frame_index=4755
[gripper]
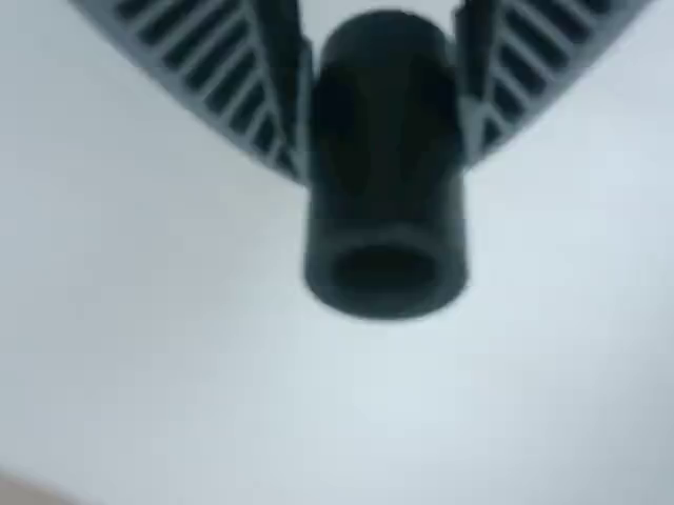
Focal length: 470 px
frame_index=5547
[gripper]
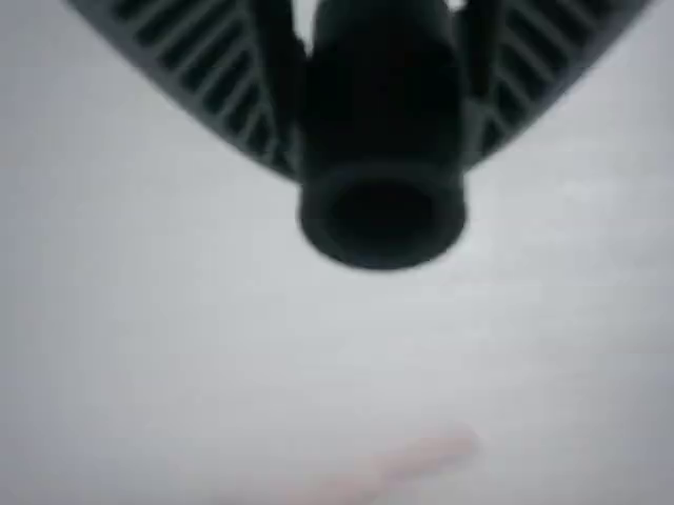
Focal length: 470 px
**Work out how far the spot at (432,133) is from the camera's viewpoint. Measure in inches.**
2.4

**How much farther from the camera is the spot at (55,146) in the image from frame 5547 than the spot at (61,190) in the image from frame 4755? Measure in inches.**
1.8

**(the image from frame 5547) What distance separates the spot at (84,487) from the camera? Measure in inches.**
11.6

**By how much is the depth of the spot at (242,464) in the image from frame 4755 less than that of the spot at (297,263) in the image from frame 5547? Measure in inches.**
1.6

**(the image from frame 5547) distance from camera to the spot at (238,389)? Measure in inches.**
10.9

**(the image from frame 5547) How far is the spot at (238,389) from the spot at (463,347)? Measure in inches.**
5.1

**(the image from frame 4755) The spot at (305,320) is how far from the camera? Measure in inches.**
9.7

